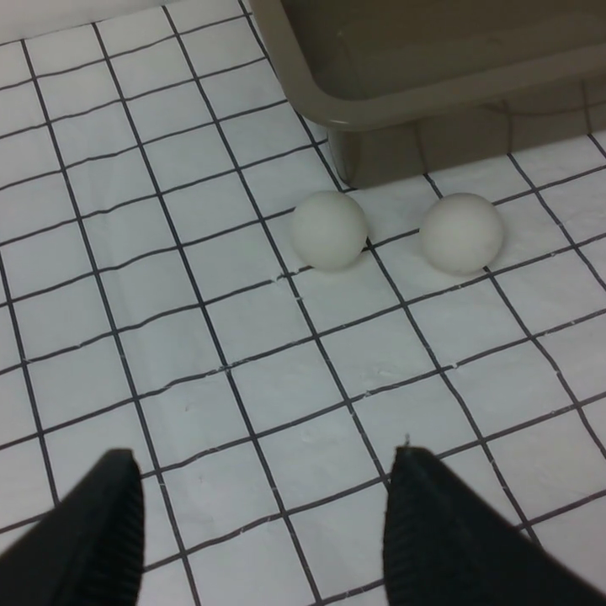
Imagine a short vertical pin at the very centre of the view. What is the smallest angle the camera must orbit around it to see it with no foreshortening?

Approx. 59°.

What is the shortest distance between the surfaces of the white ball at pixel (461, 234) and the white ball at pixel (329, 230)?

Approx. 0.03 m.

